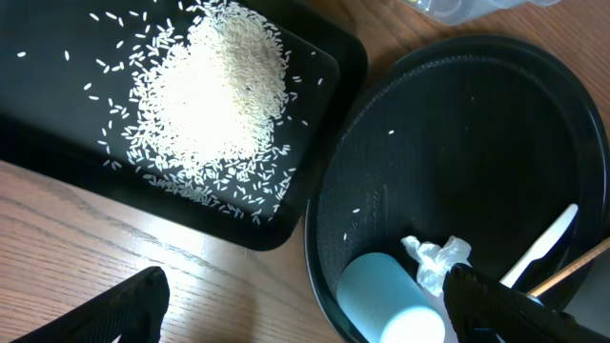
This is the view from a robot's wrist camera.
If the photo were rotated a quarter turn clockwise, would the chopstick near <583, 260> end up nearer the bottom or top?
bottom
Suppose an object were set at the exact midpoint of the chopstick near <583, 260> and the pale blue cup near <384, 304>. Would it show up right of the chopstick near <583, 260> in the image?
no
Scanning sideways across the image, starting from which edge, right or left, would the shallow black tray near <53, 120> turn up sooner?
left
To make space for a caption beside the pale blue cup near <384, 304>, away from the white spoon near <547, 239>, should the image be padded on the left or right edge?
left
